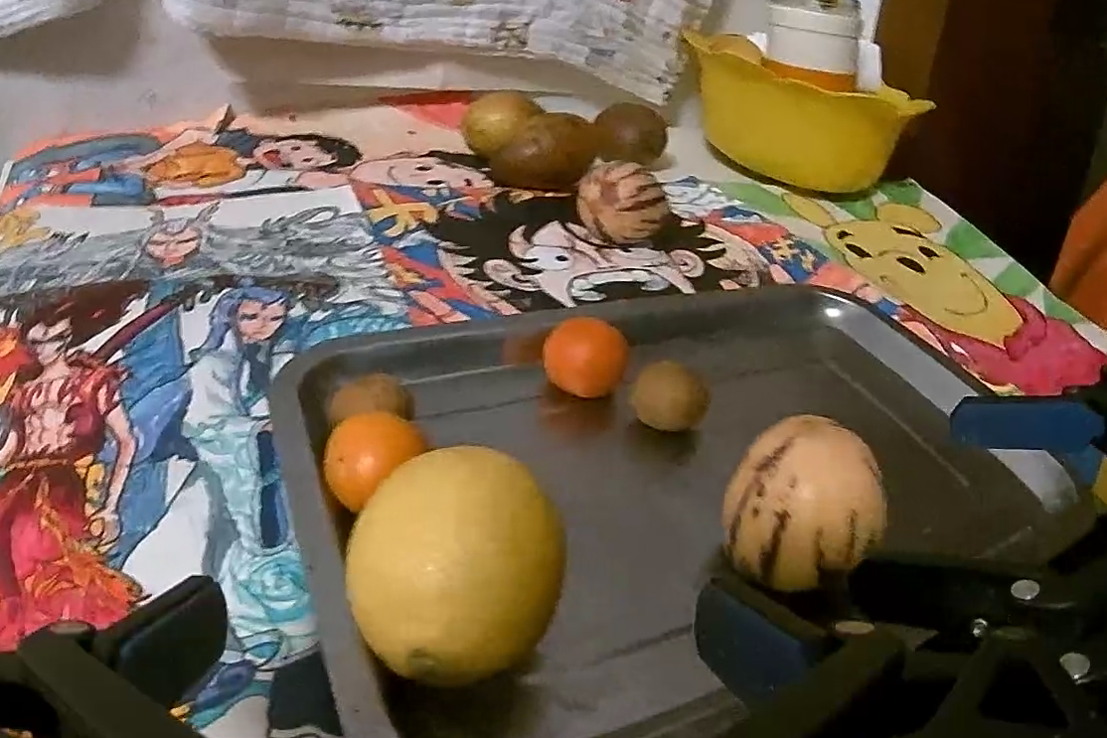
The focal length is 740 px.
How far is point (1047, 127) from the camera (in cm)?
57.4
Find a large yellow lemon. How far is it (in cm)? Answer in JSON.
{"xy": [455, 561], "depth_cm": 15.8}
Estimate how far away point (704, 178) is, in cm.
54.1
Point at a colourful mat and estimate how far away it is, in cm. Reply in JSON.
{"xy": [78, 353], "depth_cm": 27.8}
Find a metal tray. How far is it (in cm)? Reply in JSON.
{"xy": [902, 353], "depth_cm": 32.1}
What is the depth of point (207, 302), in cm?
31.6
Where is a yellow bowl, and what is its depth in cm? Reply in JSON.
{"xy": [803, 129], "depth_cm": 49.3}
